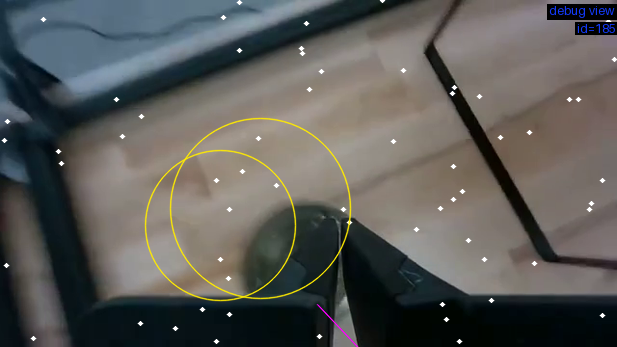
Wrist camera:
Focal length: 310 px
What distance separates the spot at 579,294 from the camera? 238 mm.
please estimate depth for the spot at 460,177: 256 mm.
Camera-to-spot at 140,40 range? 273 mm.
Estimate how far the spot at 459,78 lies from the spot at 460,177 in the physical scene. 89 mm.
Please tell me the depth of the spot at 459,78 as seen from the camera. 272 mm.
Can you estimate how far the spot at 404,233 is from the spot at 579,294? 141 mm.
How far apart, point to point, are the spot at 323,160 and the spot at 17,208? 244 mm.
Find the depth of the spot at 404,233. 248 mm.
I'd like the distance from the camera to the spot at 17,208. 243 mm.
